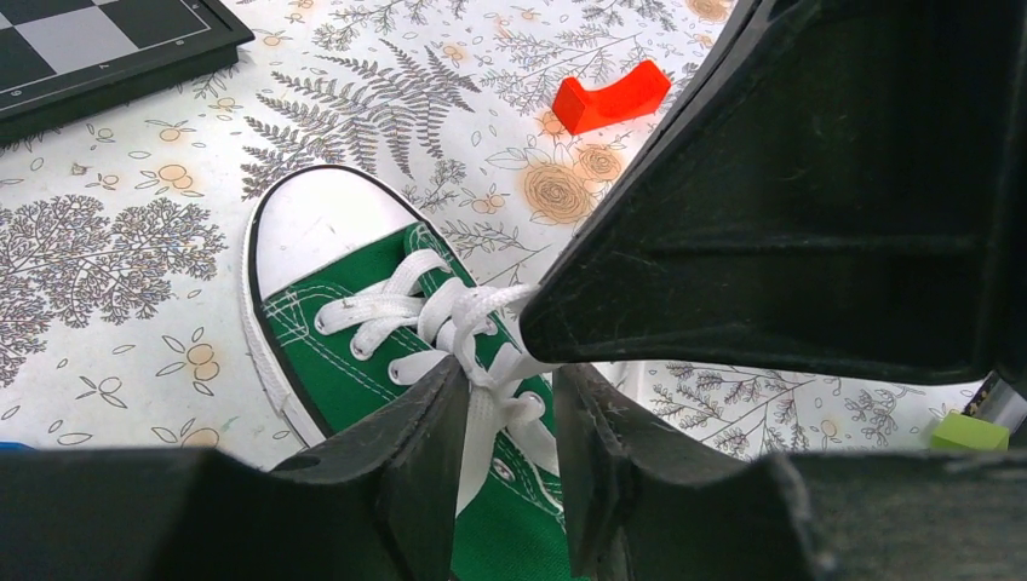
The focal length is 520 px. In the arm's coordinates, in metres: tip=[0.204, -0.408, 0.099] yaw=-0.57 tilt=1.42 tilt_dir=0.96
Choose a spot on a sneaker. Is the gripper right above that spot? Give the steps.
Sneaker: pixel (365, 303)
Where the gripper would land: (508, 361)
Error right in the image ≈ -0.042 m
Error up in the image ≈ 0.031 m
Image right, in the arm's axes = (cos(yaw), sin(yaw)) = (cos(-0.57), sin(-0.57)) = (0.842, -0.540)
Image up, in the arm's axes = (-sin(yaw), cos(yaw)) = (0.540, 0.842)
Move = error right × image right + error up × image up = -0.042 × (0.842, -0.540) + 0.031 × (0.540, 0.842) = (-0.019, 0.049) m
Goal = tip + move = (0.204, -0.408) + (-0.019, 0.049) = (0.185, -0.359) m
Distance to move = √((-0.019)² + 0.049²) = 0.053 m
Lined up (within 0.02 m)? 0.053 ≥ 0.02, so no
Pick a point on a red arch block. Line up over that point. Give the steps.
Red arch block: pixel (586, 109)
Where the gripper would land: (508, 361)
Error right in the image ≈ 0.063 m
Error up in the image ≈ 0.200 m
Image right, in the arm's axes = (cos(yaw), sin(yaw)) = (cos(-0.57), sin(-0.57)) = (0.842, -0.540)
Image up, in the arm's axes = (-sin(yaw), cos(yaw)) = (0.540, 0.842)
Move = error right × image right + error up × image up = 0.063 × (0.842, -0.540) + 0.200 × (0.540, 0.842) = (0.161, 0.134) m
Goal = tip + move = (0.204, -0.408) + (0.161, 0.134) = (0.365, -0.274) m
Distance to move = √(0.161² + 0.134²) = 0.209 m
Lined up before the move (within 0.02 m)? 0.209 ≥ 0.02, so no
